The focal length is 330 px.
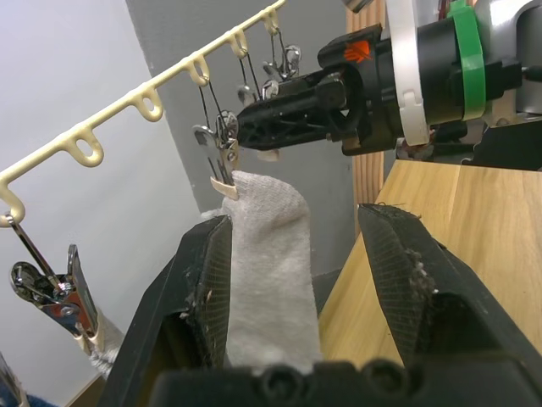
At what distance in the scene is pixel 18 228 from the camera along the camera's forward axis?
0.124 metres

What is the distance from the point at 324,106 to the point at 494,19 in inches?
3.05

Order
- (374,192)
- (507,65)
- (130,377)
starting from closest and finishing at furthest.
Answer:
(130,377), (507,65), (374,192)

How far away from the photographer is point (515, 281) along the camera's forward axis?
0.350 meters

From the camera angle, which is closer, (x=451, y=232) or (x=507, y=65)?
(x=507, y=65)

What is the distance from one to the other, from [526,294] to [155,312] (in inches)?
15.69

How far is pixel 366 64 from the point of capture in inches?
6.16

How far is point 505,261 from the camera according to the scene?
0.372 metres

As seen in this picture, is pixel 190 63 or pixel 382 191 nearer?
pixel 190 63

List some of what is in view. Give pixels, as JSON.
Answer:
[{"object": "clip", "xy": [222, 147]}]

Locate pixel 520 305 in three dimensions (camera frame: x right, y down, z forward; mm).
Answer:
(246, 102, 327)

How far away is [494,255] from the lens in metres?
0.381

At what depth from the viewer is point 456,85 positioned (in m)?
0.144

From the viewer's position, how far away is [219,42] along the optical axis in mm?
172

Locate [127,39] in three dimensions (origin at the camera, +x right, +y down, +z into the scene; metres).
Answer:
(-0.387, -0.436, 0.877)

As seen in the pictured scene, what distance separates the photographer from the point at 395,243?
7.5 cm

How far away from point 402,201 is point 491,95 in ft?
1.166
